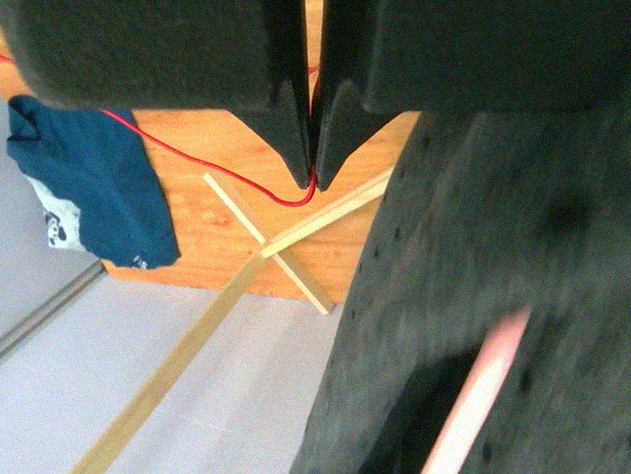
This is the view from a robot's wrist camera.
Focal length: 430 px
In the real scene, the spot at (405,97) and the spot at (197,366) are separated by 65 cm, point to point.
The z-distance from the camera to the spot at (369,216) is 54 cm.
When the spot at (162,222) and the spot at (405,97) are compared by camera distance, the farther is the spot at (162,222).
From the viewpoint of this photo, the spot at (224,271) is 73 cm away.
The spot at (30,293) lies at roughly 81 cm from the camera.
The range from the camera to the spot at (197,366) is 63 cm.
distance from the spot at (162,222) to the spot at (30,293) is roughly 34 cm
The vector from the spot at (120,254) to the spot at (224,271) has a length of 22 cm.
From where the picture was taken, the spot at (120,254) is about 80 cm away.
